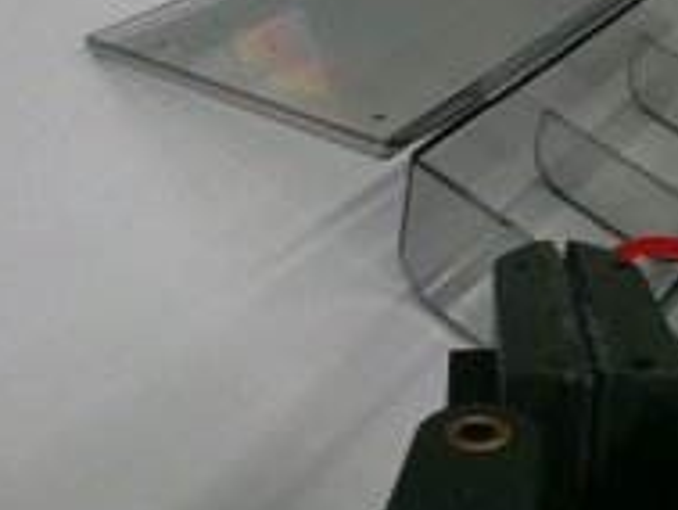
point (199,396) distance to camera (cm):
18.5
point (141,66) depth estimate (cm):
25.4
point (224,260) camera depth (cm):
21.0
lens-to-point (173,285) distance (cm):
20.5
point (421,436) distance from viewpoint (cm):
7.1
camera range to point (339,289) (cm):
20.6
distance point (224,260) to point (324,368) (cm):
4.1
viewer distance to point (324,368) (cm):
19.1
